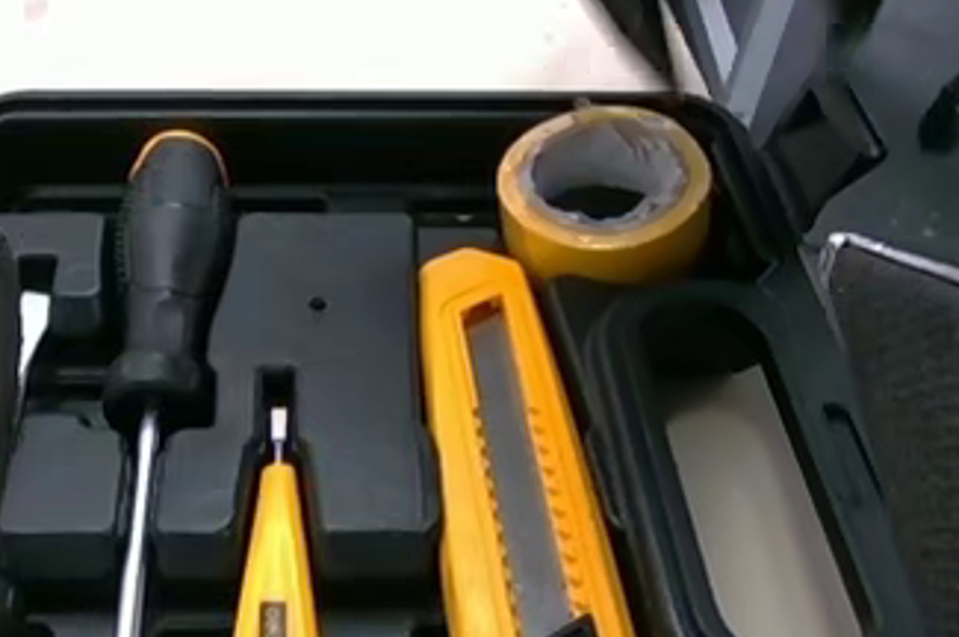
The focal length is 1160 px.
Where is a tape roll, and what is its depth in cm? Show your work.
Location: (606, 190)
Edge pixels: (500, 194), (709, 194)
Apparent size = 709 − 500 = 209 px
Physical size ≈ 4.4 cm
Depth = focal length × physical size / apparent size = 1160 × 4.4 / 209 = 24.4 cm
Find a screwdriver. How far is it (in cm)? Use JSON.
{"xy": [172, 222], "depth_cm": 24.8}
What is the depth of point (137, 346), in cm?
23.1
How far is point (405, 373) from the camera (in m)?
0.232
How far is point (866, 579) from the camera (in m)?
0.196
